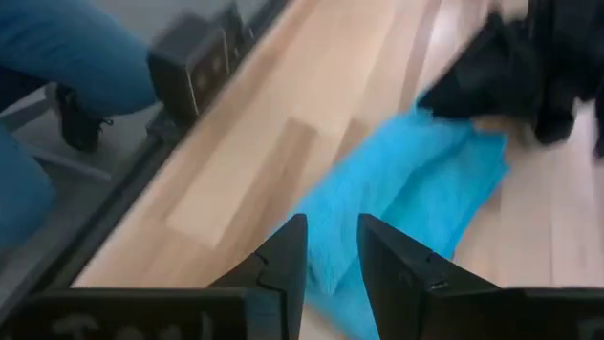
From where this photo was taken, how far away is the point at (551, 124) (centimetres)? Number only.
25.2
What's the camera depth reading for the point at (471, 69) (centimetres)? Number only.
22.7
Which one's further back, the point at (256, 194) or the point at (512, 163)?
point at (512, 163)
ok so the point at (211, 308) and the point at (447, 216), which one is further away from the camera in this shot
point at (447, 216)
Guess how far the point at (383, 62) is from the lens. (Unit: centimetres) Number only.
30.4
Work out how far the point at (256, 194) is from the point at (551, 124). (Unit: centimetres) Number only.
24.3
